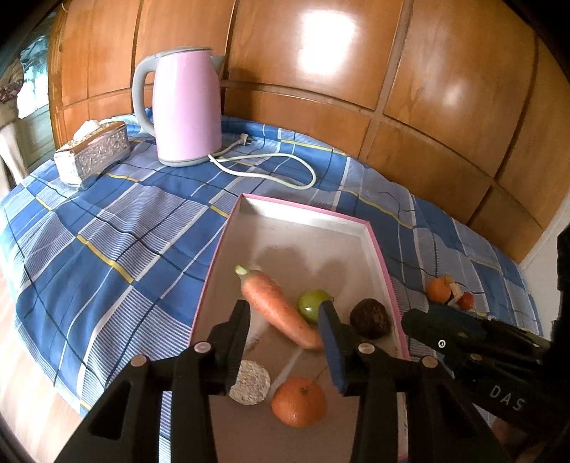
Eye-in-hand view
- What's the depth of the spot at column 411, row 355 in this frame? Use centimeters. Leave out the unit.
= 19.1
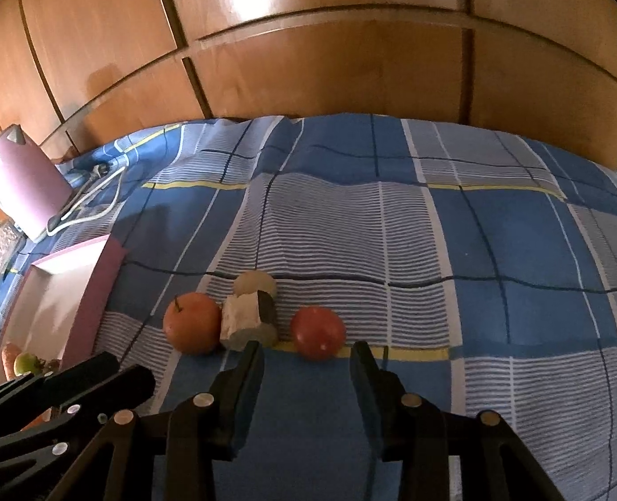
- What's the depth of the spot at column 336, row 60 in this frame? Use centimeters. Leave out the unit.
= 29.9
